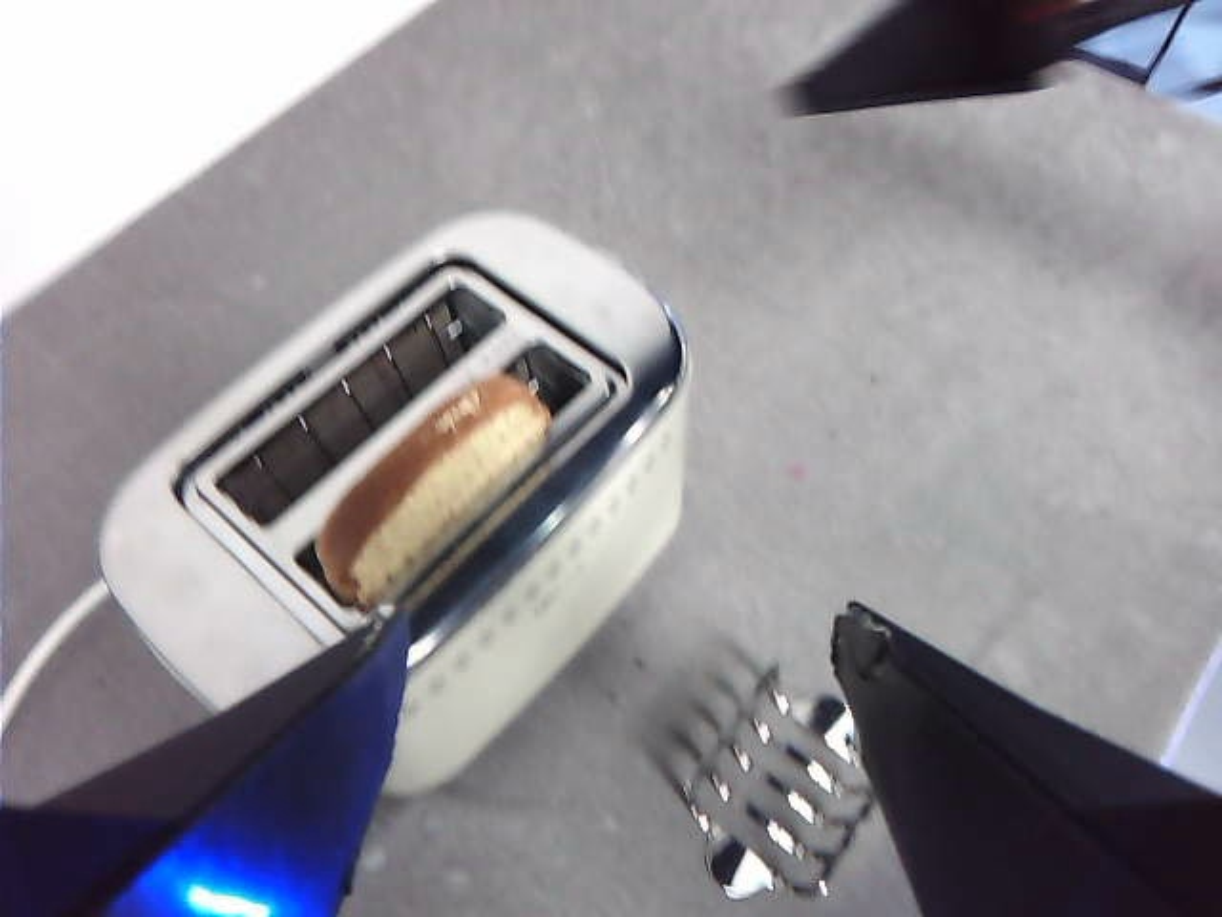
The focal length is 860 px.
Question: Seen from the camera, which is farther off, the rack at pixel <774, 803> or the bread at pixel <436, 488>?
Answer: rack

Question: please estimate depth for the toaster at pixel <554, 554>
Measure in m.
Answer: 0.363

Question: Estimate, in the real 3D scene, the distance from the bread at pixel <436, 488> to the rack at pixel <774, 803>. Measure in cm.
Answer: 26.4

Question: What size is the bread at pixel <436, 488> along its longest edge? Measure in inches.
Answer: 4.3

